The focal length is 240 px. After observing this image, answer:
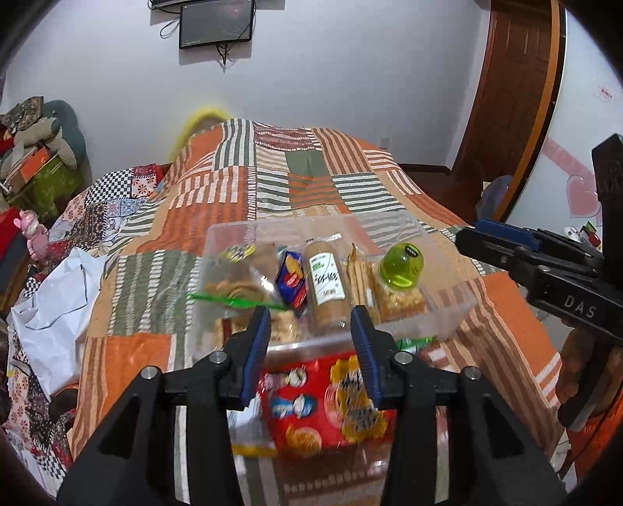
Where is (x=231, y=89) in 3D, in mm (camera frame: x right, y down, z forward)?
(-473, -942, 1100)

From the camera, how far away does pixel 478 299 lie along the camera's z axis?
276mm

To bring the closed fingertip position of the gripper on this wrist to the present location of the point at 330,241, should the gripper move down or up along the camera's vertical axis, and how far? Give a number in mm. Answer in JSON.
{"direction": "up", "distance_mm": 47}

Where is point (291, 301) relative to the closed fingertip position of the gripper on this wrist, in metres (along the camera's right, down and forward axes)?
(-0.021, 0.017, 0.111)

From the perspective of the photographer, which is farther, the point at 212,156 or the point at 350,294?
the point at 212,156

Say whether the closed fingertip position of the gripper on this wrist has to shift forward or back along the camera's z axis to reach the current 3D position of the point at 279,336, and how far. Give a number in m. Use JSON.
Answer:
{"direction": "forward", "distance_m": 0.052}

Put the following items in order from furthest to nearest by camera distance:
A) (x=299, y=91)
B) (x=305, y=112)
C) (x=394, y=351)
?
(x=305, y=112)
(x=299, y=91)
(x=394, y=351)

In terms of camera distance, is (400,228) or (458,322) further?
(400,228)

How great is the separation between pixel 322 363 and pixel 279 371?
35 mm

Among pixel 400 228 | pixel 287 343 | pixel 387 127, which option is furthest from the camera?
pixel 387 127

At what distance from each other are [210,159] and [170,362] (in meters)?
0.473

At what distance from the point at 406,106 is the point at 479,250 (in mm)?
1874

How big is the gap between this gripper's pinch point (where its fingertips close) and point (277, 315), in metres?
0.076

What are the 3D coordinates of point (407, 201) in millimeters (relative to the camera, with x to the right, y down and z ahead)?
(220, -115, 516)

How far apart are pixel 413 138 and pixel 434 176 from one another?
452 millimetres

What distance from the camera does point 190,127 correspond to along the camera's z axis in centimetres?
117.0

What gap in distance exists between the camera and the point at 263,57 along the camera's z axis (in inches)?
39.89

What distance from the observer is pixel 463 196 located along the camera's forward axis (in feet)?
5.847

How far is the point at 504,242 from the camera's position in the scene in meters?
0.110

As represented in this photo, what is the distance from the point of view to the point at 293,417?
14.1 centimetres

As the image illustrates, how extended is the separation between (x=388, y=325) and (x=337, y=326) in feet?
0.141

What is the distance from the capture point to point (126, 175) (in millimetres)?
677

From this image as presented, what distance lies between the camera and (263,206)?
483 millimetres

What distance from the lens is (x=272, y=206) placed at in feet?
1.620

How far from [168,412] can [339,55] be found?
5.463 ft

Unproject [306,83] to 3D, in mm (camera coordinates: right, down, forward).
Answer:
(-39, -1035, 1213)

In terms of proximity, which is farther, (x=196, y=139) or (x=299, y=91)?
(x=299, y=91)
